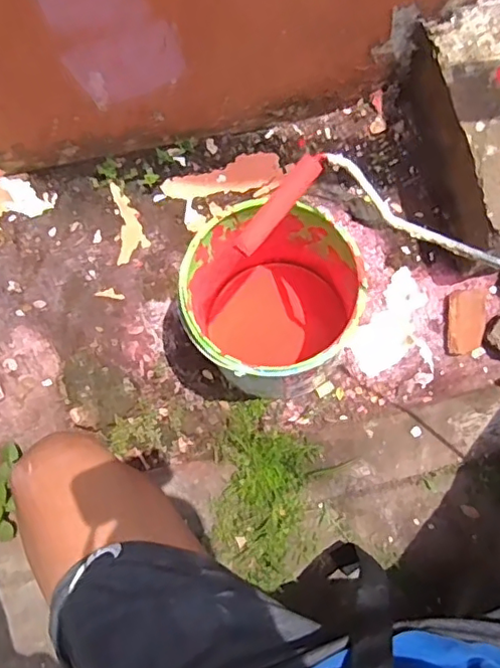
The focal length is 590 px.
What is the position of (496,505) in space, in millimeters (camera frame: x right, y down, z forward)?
(295, 205, 680)

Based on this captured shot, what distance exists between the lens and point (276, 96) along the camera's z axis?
0.793 m

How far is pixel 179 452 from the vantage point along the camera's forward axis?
2.410 ft

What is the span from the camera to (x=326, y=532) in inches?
27.08

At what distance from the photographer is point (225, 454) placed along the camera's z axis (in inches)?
28.20

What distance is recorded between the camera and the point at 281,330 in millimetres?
749

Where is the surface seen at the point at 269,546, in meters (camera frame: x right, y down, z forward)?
(0.022, 0.250, 0.680)

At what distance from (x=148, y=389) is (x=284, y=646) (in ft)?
1.246

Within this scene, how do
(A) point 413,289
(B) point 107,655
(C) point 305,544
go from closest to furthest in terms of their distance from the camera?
(B) point 107,655
(C) point 305,544
(A) point 413,289

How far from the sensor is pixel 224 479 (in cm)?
71.1

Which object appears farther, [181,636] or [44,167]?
[44,167]

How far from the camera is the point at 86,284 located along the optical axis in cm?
80.9

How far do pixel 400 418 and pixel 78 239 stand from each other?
49.0cm

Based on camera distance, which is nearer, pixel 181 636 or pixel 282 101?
pixel 181 636

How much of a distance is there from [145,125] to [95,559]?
546 millimetres

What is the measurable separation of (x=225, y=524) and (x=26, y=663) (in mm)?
276

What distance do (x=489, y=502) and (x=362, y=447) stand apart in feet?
0.537

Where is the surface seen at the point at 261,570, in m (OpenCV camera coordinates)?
(0.013, 0.278, 0.677)

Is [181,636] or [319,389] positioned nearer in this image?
[181,636]

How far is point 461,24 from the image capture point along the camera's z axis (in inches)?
26.89

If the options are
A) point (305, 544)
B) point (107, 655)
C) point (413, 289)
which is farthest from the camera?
point (413, 289)

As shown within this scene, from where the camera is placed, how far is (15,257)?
82.5cm

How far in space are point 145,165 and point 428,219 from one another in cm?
39.2
